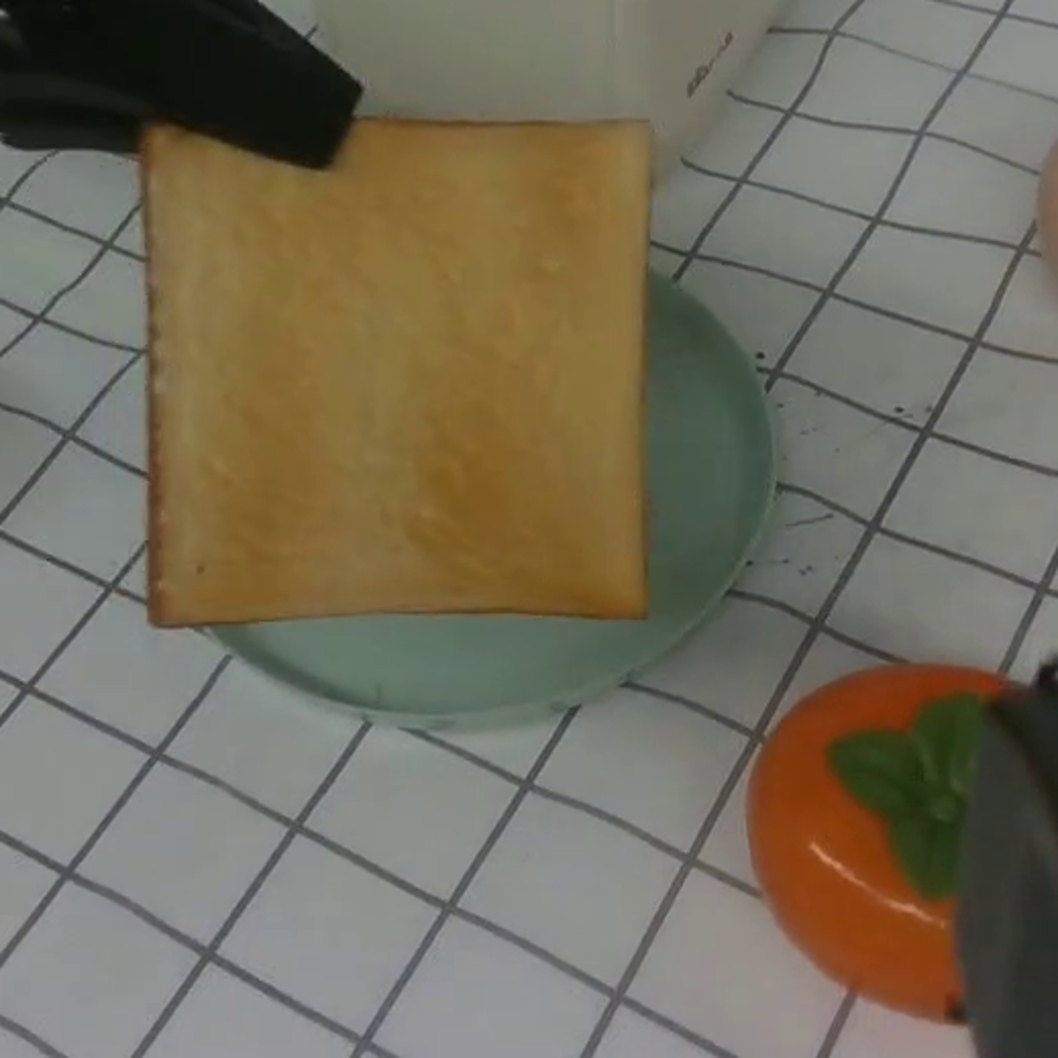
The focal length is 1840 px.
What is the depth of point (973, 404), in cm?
55.5
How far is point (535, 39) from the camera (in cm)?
58.1
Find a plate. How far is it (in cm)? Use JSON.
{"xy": [392, 667], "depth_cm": 51.8}
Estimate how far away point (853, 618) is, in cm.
51.0
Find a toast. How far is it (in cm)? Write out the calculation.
Position in the image: (392, 296)
Opposite edges: (148, 373), (643, 366)
Span in pixels = √((643 - 148)² + (373 - 366)²) = 495 px
Physical span ≈ 11.5 cm
Depth = focal length × physical span / span in pixels = 1840 × 11.5 / 495 = 42.7 cm
